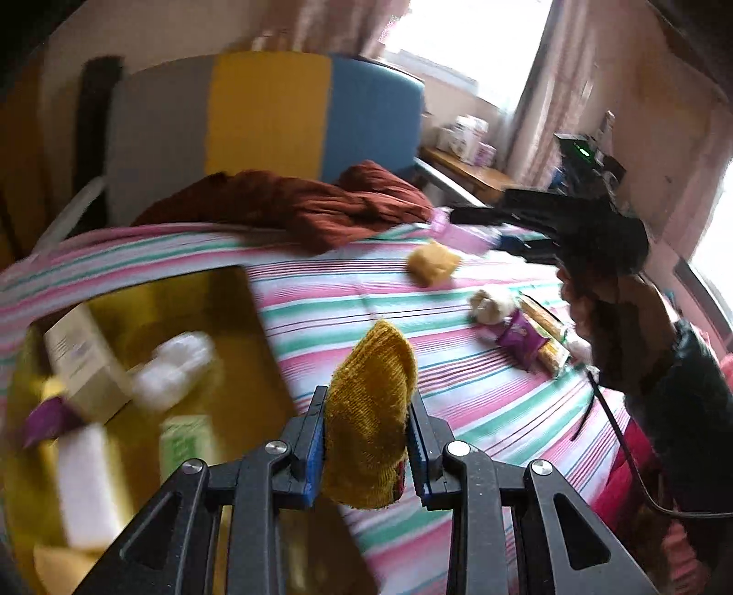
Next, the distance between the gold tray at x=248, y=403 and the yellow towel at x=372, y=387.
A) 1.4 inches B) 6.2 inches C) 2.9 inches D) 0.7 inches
B
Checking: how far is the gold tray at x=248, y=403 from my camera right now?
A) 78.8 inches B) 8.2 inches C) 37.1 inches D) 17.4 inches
B
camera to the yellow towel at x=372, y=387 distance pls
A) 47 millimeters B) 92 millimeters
B
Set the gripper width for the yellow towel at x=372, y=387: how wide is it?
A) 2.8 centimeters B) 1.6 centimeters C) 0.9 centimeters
A
